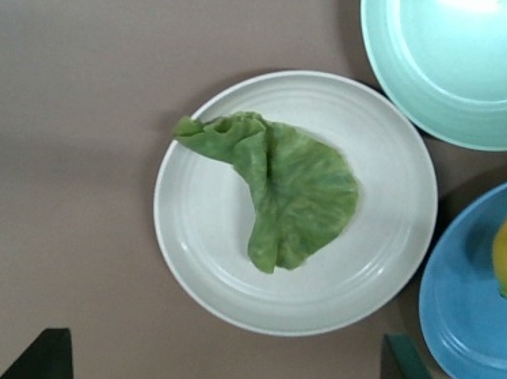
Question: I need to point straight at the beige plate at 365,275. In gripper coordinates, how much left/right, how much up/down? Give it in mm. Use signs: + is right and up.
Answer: (89, -45)

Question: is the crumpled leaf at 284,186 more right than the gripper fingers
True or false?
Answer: True

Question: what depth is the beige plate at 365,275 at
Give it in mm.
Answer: 397

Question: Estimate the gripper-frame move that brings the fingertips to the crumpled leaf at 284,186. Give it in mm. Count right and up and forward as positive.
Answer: (26, 26, 208)

